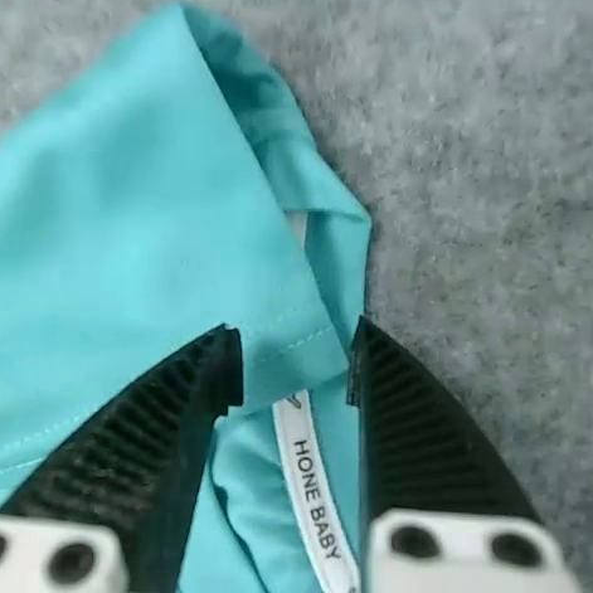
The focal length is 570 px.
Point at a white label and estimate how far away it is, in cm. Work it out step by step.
Pixel: (311, 494)
Edge pixels: (291, 503), (329, 492)
Apparent size = sqrt((329 - 291)**2 + (503 - 492)**2) = 40 px
Actual size ~ 1.0 cm
Distance from the camera = focal length * actual size / apparent size = 570 * 1.0 / 40 = 14.2 cm
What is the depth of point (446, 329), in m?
0.139
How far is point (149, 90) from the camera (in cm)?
13.4
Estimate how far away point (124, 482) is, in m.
0.090
